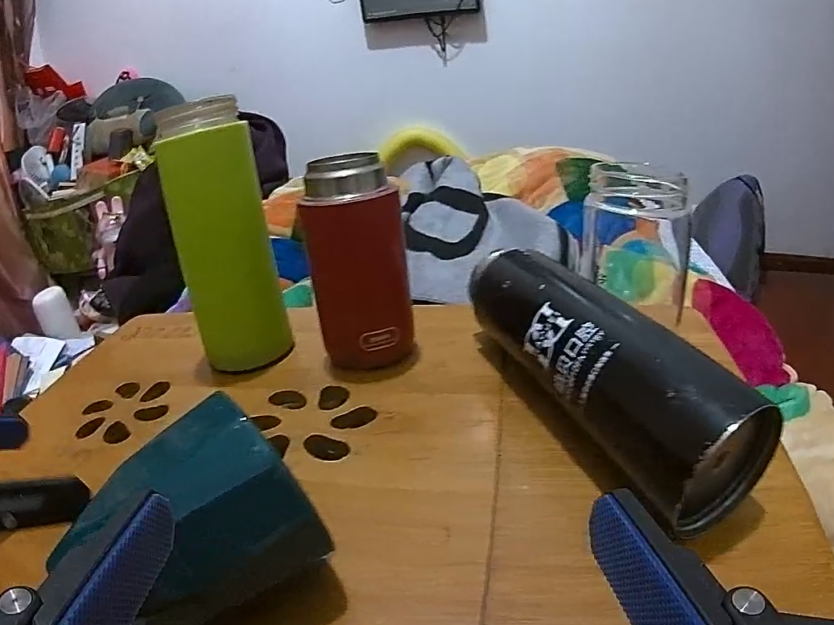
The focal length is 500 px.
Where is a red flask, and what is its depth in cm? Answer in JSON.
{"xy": [349, 208], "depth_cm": 26.3}
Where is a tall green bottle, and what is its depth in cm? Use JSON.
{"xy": [202, 143], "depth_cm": 26.1}
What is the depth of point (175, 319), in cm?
44.1
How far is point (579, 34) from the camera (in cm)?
134.3
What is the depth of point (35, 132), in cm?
162.6
